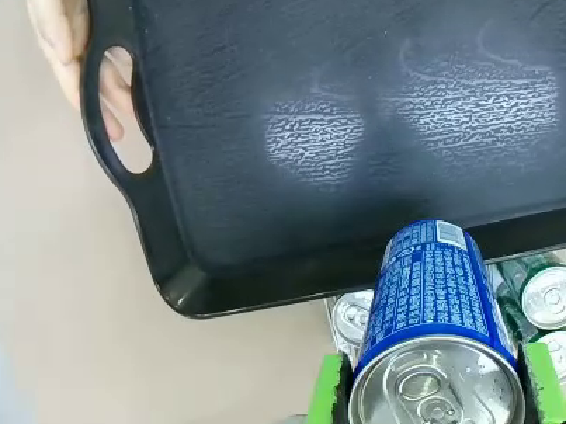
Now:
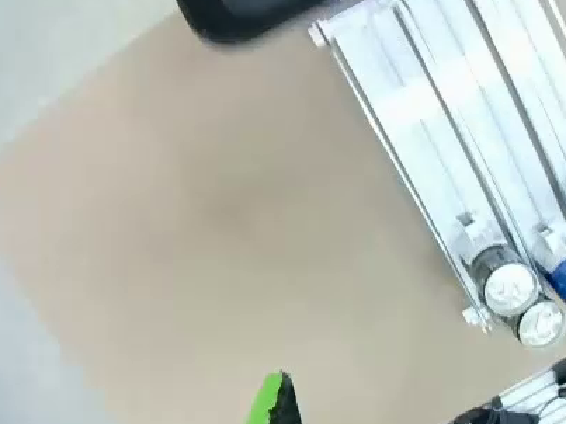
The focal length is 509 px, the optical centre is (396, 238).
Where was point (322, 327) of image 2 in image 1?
hidden
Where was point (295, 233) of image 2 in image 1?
hidden
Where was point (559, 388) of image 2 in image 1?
out of view
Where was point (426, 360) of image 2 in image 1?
[280, 368]
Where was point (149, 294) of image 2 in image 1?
[43, 194]
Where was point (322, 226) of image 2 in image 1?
hidden
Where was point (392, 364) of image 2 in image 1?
[244, 358]
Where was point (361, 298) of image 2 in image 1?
hidden
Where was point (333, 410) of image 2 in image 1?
[174, 381]
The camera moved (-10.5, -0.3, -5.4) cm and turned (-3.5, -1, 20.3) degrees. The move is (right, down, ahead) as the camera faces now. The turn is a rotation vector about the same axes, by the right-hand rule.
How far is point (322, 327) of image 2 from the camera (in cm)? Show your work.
Match in image 1: hidden, so can't triangulate
Depth ≈ 58.1 cm
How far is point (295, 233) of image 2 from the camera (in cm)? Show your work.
Match in image 1: hidden, so can't triangulate
Depth ≈ 54.4 cm
